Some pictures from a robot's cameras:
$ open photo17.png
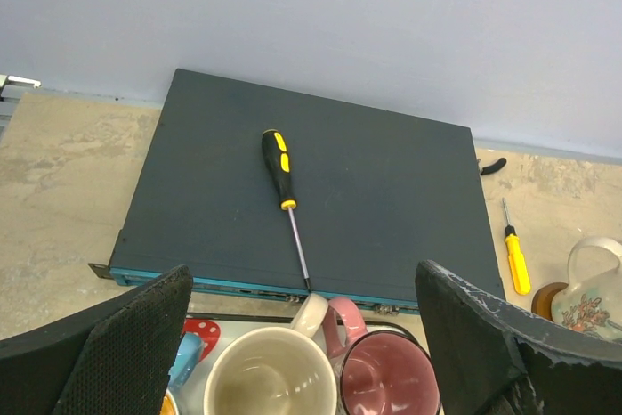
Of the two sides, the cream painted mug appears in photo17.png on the right.
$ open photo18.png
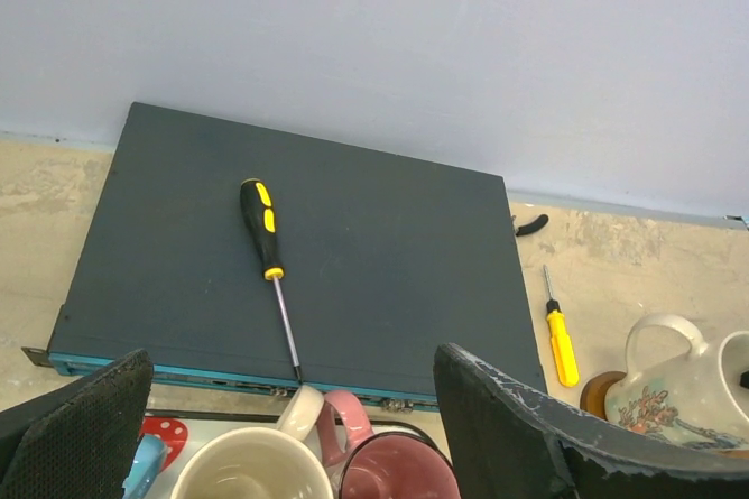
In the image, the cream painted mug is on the right.
